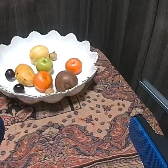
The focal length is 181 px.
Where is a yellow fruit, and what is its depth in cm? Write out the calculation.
Pixel: (39, 53)
Edges: (29, 57), (47, 48)
Span in pixels = sqrt((47 - 29)**2 + (57 - 48)**2) = 20 px
Physical span ~ 5.7 cm
Distance = focal length * physical span / span in pixels = 181 * 5.7 / 20 = 51.6 cm
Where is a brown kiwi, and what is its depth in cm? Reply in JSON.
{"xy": [66, 81], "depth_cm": 40.3}
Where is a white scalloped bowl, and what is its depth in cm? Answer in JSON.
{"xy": [84, 48], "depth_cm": 51.4}
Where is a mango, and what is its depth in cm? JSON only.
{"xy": [24, 74], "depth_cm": 44.4}
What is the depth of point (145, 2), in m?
0.46
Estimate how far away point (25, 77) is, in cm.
43.9
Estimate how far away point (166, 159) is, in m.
0.07
